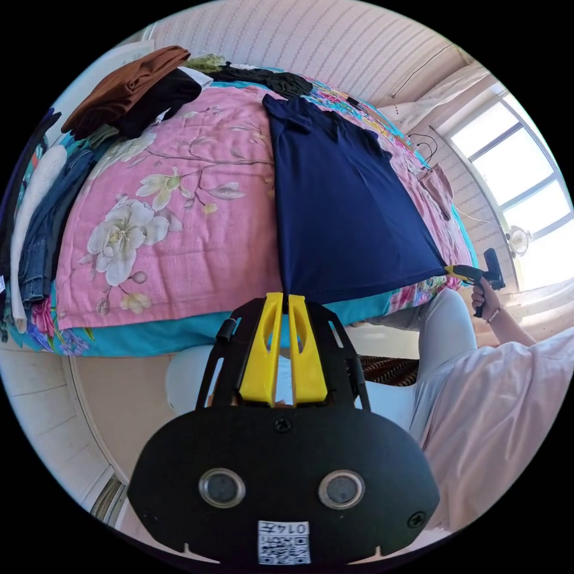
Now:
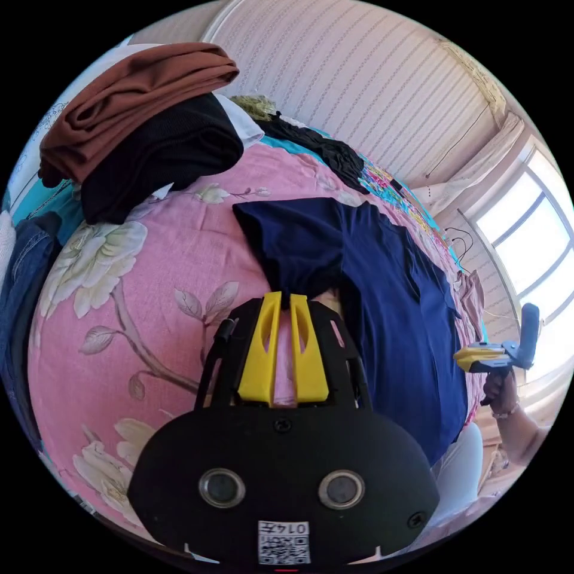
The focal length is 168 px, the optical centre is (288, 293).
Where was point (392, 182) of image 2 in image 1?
[348, 99]
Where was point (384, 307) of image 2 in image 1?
[301, 143]
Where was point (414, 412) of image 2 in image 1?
[341, 196]
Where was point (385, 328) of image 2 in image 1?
[300, 148]
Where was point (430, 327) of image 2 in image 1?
[359, 166]
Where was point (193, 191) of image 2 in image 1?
[176, 116]
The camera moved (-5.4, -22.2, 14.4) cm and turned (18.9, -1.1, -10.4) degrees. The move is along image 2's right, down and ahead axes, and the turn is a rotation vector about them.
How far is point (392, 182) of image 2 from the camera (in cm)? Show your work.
In image 1: (348, 99)
Lens distortion: too large to triangulate
Depth by eye ≈ 83.9 cm
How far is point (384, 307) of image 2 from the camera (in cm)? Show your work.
In image 1: (301, 143)
Lens distortion: too large to triangulate
Depth by eye ≈ 21.5 cm
